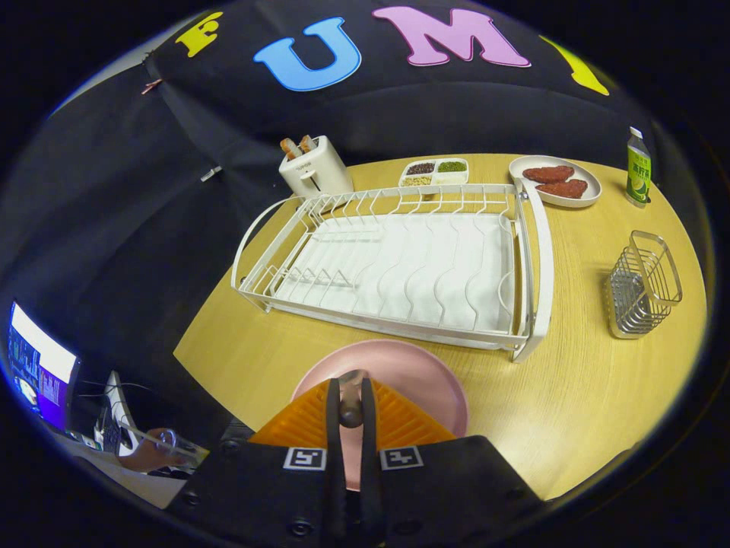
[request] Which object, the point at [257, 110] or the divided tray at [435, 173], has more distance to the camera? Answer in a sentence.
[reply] For the point at [257, 110] versus the divided tray at [435, 173], the deeper object is the point at [257, 110].
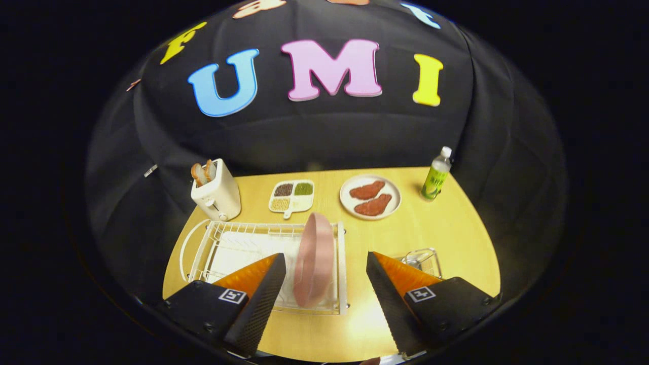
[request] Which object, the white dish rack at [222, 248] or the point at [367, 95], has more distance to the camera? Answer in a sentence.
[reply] For the white dish rack at [222, 248] versus the point at [367, 95], the deeper object is the point at [367, 95].
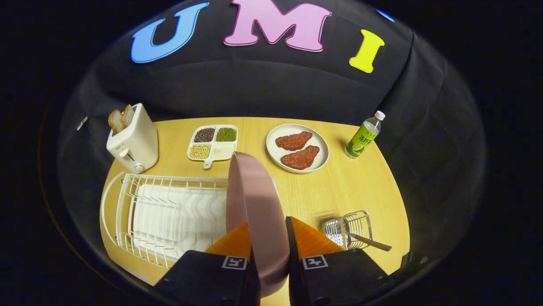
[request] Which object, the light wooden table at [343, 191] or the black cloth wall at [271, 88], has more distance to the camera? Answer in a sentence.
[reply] For the light wooden table at [343, 191] versus the black cloth wall at [271, 88], the deeper object is the black cloth wall.
